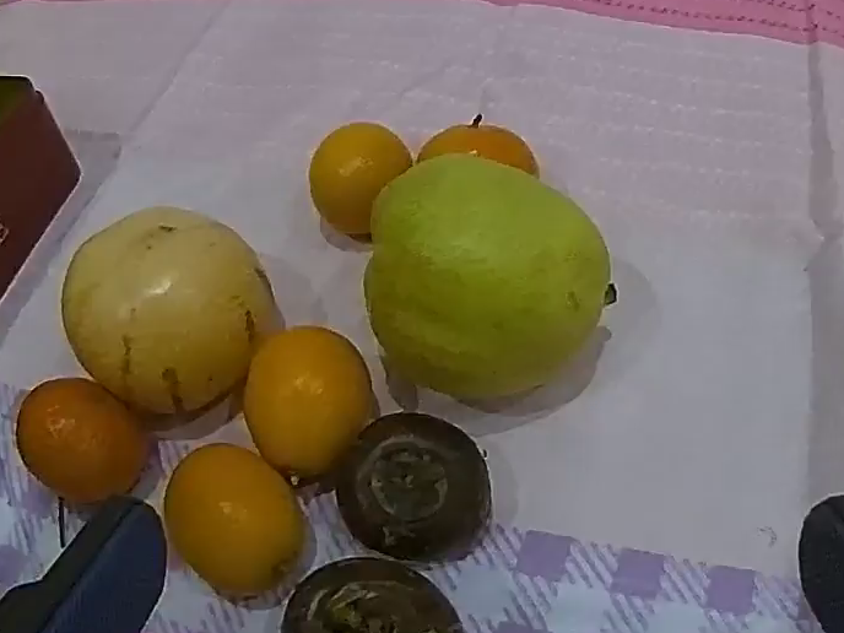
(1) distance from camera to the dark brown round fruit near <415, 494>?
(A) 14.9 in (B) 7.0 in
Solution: B
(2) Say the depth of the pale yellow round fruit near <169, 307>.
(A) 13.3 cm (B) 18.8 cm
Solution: B
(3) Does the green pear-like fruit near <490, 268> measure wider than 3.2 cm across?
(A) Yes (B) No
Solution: A
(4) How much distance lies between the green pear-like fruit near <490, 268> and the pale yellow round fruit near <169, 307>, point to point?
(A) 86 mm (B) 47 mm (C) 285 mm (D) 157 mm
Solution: A
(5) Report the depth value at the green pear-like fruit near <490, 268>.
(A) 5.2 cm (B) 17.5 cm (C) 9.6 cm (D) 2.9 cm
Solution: B
